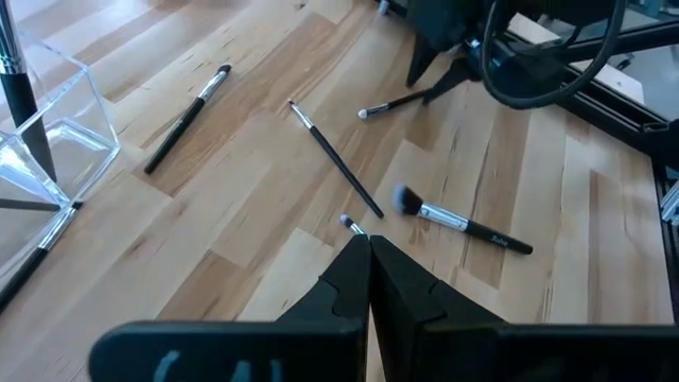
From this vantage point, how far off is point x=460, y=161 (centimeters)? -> About 35.6 centimeters.
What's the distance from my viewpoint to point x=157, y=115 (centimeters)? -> The depth is 28.3 centimeters.
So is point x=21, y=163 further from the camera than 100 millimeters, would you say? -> yep
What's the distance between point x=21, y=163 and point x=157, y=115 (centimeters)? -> Roughly 9.5 centimeters in a straight line.
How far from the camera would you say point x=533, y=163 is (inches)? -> Approximately 15.2 inches.
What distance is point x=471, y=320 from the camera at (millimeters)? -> The camera is 58 millimeters from point x=471, y=320.
